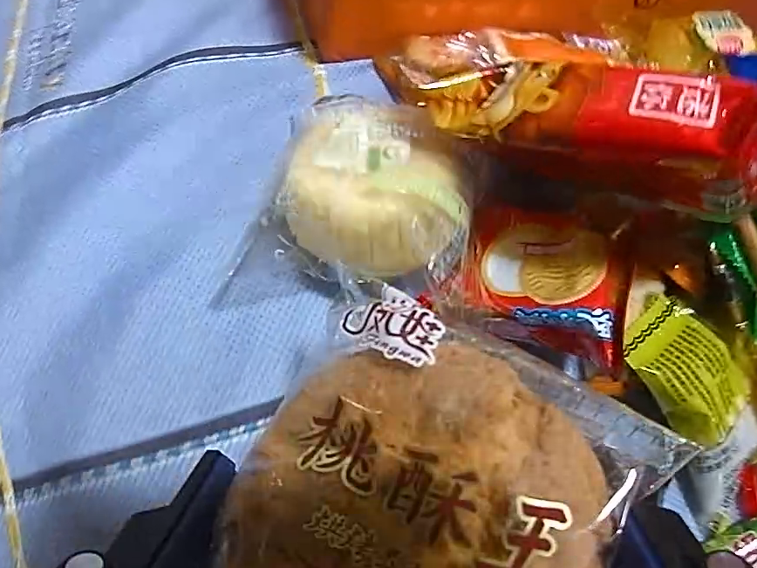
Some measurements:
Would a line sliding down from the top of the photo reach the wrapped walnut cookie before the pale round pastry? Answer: no
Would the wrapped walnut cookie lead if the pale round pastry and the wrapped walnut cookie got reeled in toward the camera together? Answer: yes
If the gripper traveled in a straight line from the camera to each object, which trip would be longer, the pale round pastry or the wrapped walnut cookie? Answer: the pale round pastry
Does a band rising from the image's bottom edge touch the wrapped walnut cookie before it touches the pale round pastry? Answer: yes
